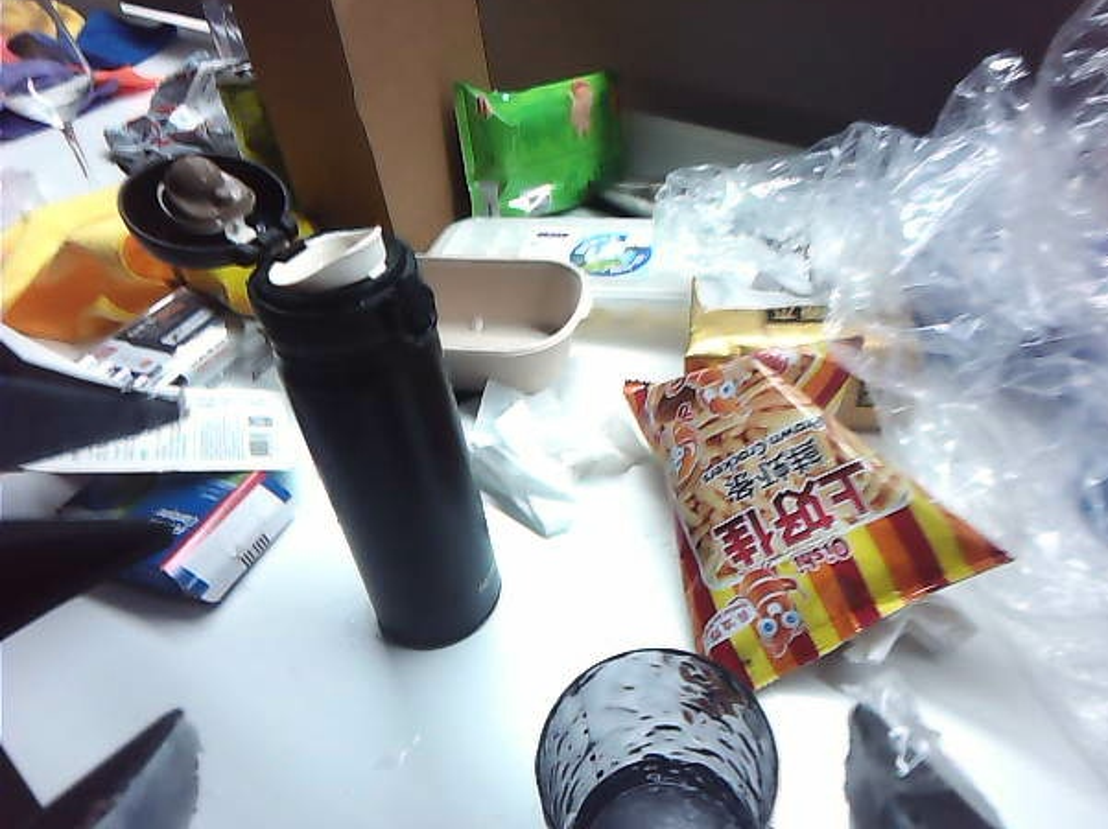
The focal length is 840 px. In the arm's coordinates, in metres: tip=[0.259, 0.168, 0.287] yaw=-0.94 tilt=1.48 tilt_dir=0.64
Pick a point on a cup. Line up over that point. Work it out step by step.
Cup: at (657, 748)
Where the gripper would land: below the picture
Gap right in the picture ≈ 0.012 m
Gap up in the picture ≈ 0.123 m
Picture right, in the arm's axes = (cos(yaw), sin(yaw)) = (cos(-0.94), sin(-0.94)) = (0.590, -0.808)
Picture up, in the arm's axes = (-sin(yaw), cos(yaw)) = (0.808, 0.590)
Move = gap right × picture right + gap up × picture up = 0.012 × (0.590, -0.808) + 0.123 × (0.808, 0.590) = (0.106, 0.063) m
New position = tip + move = (0.259, 0.168) + (0.106, 0.063) = (0.365, 0.231) m
Distance to move = √(0.106² + 0.063²) = 0.123 m
Lined up before moving (within 0.02 m)? 0.123 ≥ 0.02, so no
